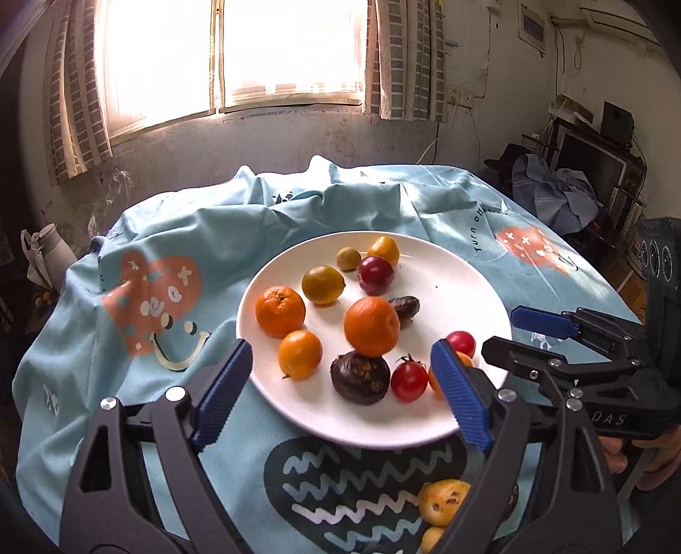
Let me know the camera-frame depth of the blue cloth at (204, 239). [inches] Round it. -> 11 inches
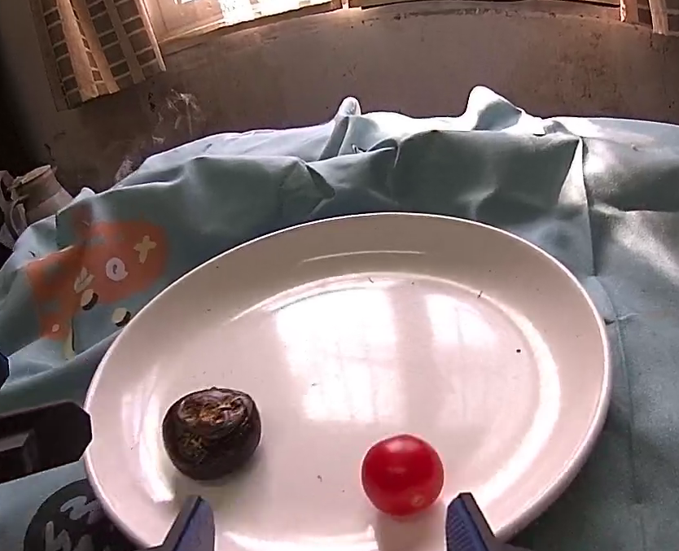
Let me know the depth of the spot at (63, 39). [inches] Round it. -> 36 inches
